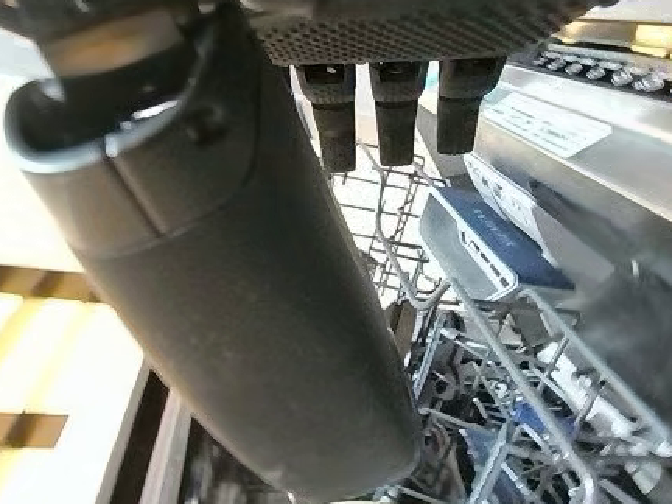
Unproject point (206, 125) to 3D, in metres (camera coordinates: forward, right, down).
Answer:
(0.048, -0.013, -0.013)

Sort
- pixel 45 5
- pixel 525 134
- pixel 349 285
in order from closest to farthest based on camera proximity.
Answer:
pixel 45 5
pixel 349 285
pixel 525 134

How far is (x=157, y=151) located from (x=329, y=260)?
0.088 ft

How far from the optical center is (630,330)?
21.7 centimetres

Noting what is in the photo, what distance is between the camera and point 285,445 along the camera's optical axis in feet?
0.26

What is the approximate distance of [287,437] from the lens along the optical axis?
0.08 metres

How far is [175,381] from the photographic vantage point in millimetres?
72

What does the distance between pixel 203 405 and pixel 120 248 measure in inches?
1.21

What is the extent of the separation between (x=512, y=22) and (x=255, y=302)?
4.9 centimetres

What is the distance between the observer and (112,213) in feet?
0.17

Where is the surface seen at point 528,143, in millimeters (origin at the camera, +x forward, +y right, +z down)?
(239, 100, -56)

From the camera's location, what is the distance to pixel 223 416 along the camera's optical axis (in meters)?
0.07

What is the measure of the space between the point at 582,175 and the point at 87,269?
203 mm

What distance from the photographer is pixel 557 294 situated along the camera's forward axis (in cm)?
26.5

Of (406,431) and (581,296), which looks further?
(581,296)

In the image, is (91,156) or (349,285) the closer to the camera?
(91,156)

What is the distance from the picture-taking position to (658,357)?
0.20 metres

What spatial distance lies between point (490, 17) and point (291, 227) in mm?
37

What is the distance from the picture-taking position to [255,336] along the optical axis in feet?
0.21

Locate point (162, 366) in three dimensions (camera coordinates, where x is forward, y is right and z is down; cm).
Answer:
(7.0, -2.5, 1.7)

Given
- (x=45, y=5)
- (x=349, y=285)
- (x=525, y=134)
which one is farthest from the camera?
(x=525, y=134)

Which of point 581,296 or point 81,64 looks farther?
point 581,296

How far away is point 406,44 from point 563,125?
18.5 cm
